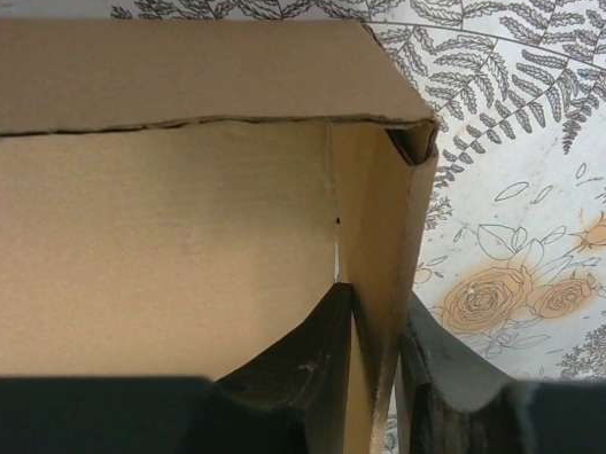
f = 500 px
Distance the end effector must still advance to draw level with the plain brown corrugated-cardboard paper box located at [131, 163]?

The plain brown corrugated-cardboard paper box located at [131, 163] lies ahead of the gripper tips, along the gripper axis, by 1.3 centimeters.

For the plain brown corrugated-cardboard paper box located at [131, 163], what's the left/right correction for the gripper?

The left-right offset of the plain brown corrugated-cardboard paper box located at [131, 163] with respect to the end effector is 6.2 centimeters left.

